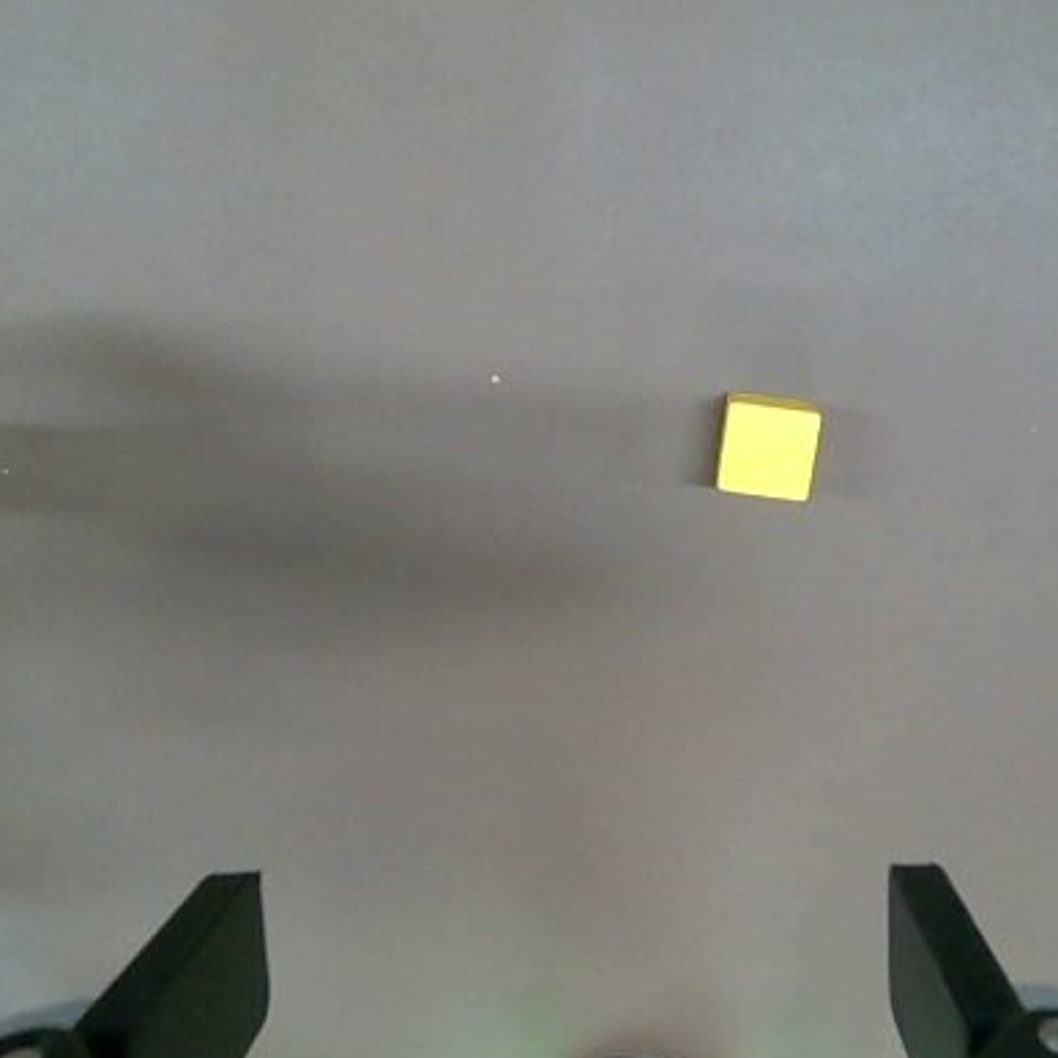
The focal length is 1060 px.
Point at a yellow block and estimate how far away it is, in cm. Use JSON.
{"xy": [772, 430], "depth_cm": 57.0}
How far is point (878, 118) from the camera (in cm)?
56.7
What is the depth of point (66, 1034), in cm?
10.8
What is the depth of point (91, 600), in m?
0.673
